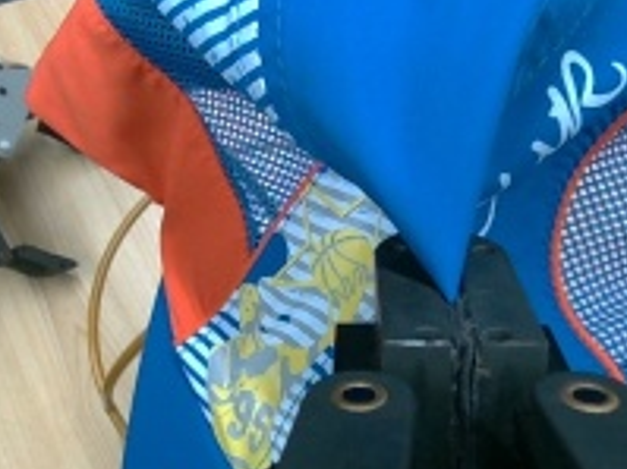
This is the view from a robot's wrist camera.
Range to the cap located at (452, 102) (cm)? 9.0 cm
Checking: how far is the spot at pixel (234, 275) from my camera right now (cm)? 13.8 cm
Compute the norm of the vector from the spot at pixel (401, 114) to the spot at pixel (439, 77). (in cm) 0.7 cm
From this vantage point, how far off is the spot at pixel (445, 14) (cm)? 9.0 cm
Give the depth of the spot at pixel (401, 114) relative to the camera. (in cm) 9.2 cm
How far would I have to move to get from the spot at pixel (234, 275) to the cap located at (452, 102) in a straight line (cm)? 6.5 cm
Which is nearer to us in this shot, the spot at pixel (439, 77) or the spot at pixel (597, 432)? the spot at pixel (597, 432)
